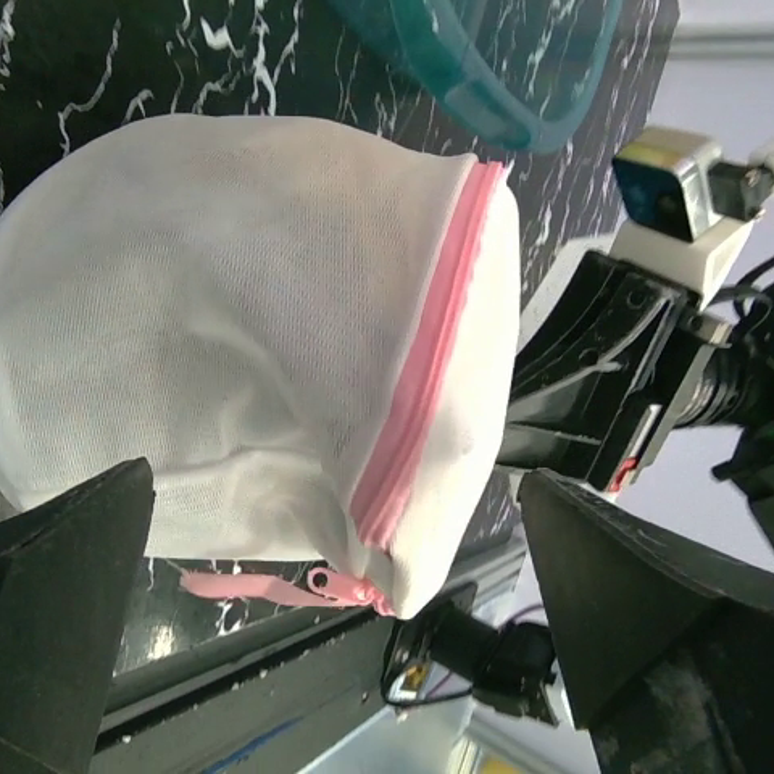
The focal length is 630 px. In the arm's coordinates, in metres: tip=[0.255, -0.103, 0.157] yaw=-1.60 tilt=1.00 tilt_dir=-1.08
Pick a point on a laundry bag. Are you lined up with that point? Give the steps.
Laundry bag: at (260, 305)
Spot straight below the gripper: (222, 426)
Offset right in the image ≈ 0.007 m
Offset up in the image ≈ 0.034 m
Image right, in the arm's axes = (cos(yaw), sin(yaw)) = (cos(-1.60), sin(-1.60)) = (-0.029, -1.000)
Image up, in the arm's axes = (-sin(yaw), cos(yaw)) = (1.000, -0.029)
Move = offset right × image right + offset up × image up = 0.007 × (-0.029, -1.000) + 0.034 × (1.000, -0.029) = (0.034, -0.008) m
Goal = tip + move = (0.255, -0.103) + (0.034, -0.008) = (0.289, -0.111) m
Distance to move = √(0.034² + (-0.008)²) = 0.035 m
Lined up (within 0.02 m)? 0.035 ≥ 0.02, so no
